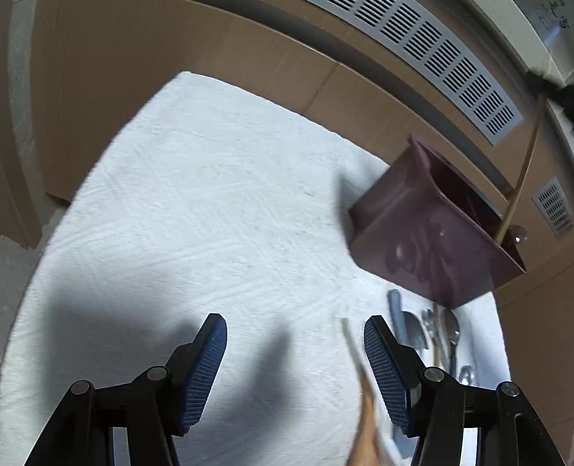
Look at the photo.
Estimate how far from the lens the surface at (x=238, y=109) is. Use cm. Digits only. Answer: 29.7
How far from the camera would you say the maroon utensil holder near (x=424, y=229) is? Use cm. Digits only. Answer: 19.7
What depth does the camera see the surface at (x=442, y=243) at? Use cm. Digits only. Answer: 20.5
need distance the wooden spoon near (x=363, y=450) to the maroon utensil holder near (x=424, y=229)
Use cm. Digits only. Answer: 17.0
